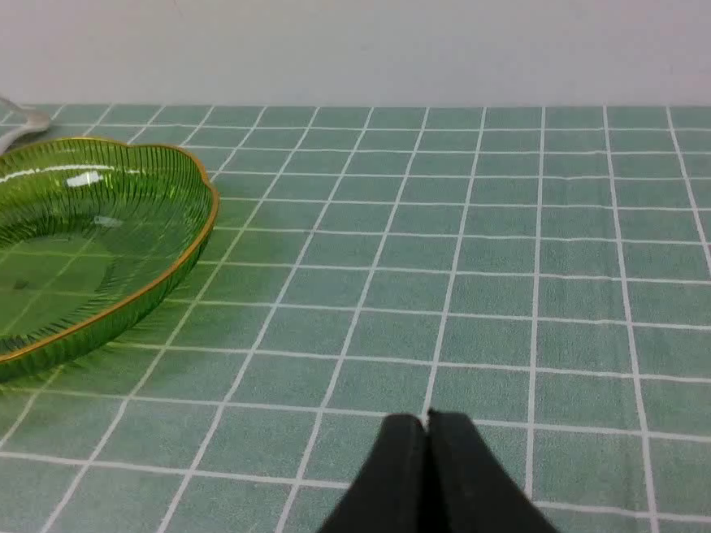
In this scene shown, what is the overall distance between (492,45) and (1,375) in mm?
421

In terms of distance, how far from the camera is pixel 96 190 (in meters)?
0.513

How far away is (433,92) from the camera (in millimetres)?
618

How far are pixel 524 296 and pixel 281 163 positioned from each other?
0.241m

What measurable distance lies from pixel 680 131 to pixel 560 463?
1.097ft

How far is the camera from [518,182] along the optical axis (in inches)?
19.51

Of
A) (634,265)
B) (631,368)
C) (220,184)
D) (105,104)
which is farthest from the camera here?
(105,104)

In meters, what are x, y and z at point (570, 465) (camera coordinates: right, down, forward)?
(0.088, 0.082, 0.296)

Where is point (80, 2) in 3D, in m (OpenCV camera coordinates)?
(-0.229, -0.221, 0.639)

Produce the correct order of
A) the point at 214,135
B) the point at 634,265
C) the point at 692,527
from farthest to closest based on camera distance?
the point at 214,135 > the point at 634,265 > the point at 692,527

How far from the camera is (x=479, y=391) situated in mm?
337

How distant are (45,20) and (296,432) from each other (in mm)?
496

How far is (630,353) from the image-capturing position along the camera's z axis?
13.66 inches

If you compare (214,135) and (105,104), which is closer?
(214,135)

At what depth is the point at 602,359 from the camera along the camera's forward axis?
0.345 m

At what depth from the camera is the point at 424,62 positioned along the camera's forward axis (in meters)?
0.604

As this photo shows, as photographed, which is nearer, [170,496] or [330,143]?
[170,496]

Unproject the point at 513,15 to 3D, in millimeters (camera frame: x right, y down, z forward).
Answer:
(122, -194, 565)

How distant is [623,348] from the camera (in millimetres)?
350

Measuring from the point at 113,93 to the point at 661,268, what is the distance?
509mm

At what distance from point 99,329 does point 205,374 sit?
2.25 inches

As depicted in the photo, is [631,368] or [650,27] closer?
[631,368]

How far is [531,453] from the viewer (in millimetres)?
304
